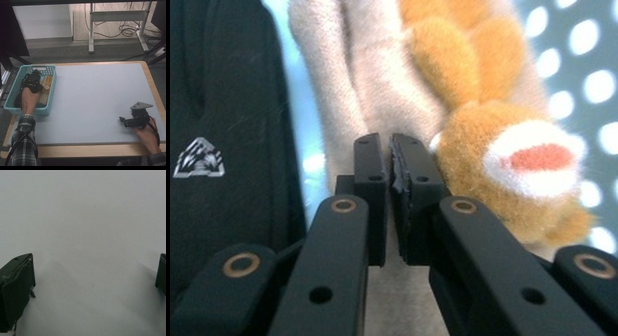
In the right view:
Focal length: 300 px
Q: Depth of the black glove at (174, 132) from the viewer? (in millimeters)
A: I'd say 89 mm.
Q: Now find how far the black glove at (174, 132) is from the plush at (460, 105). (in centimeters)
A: It's about 8.6 cm.
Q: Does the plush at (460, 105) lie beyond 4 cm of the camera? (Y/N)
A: Y
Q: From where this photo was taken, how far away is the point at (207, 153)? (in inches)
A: It's roughly 3.6 in from the lens.
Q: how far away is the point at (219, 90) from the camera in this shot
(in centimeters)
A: That's 9.4 cm.
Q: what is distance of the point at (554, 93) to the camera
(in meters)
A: Around 0.105 m.
